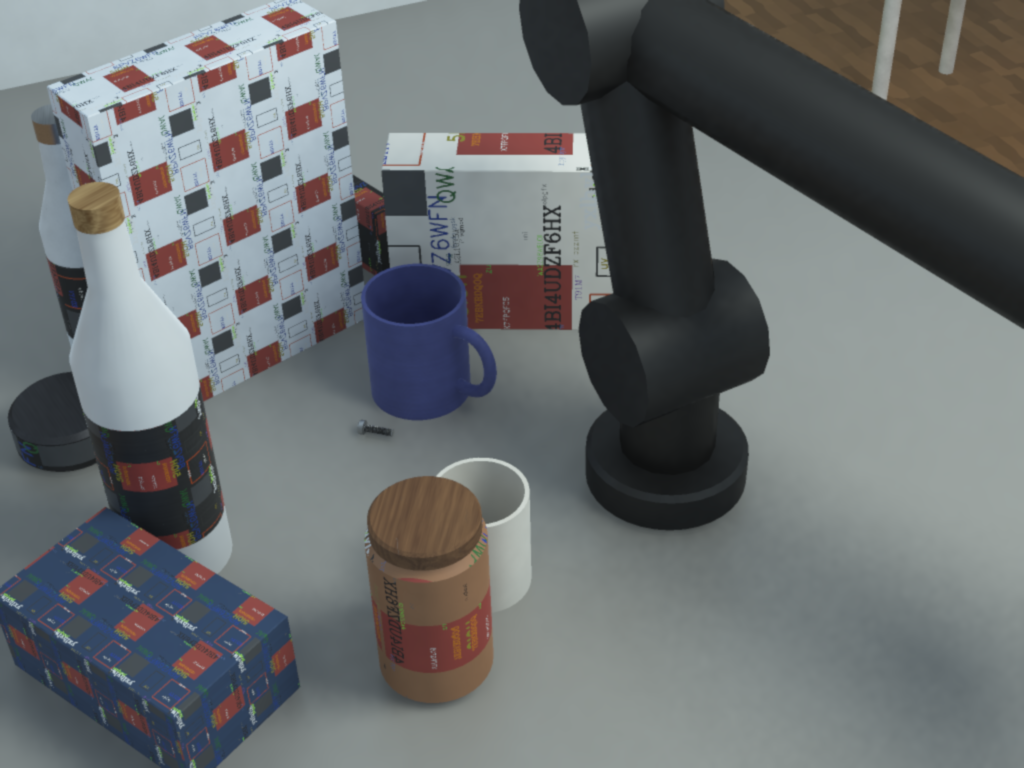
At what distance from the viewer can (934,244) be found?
828 mm

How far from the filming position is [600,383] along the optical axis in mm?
1056

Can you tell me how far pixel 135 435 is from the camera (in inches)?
37.71

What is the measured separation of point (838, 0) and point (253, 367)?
237.6 cm

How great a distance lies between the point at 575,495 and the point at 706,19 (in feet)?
1.223

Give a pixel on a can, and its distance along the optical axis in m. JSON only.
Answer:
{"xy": [51, 425], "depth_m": 1.136}

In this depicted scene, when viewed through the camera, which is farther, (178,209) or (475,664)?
(178,209)

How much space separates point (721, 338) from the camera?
100.8 cm

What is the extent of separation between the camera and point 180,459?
3.228 feet

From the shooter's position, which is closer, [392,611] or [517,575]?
[392,611]

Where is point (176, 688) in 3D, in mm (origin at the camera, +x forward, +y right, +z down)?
(898, -199, 181)

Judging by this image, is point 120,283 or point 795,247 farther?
point 795,247

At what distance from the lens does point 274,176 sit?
3.744ft

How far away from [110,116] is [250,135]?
0.118 meters

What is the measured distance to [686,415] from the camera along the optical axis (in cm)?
104.5

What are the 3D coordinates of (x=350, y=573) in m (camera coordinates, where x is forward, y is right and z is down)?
(1.061, -0.113, 0.133)

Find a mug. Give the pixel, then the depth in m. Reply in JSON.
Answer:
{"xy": [421, 352], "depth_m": 1.140}

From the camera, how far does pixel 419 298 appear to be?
1202 millimetres

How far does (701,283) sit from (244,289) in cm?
37.6
